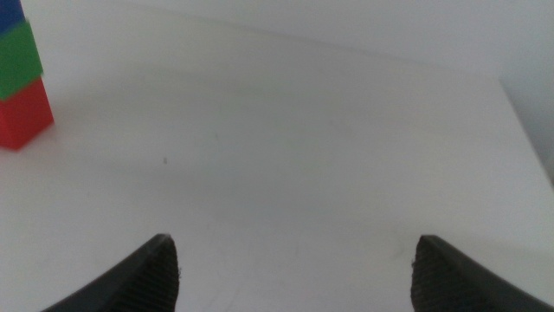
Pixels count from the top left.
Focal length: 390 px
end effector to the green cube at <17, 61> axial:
22.3 cm
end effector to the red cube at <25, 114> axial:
23.2 cm
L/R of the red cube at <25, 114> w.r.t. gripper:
left
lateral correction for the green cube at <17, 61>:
left
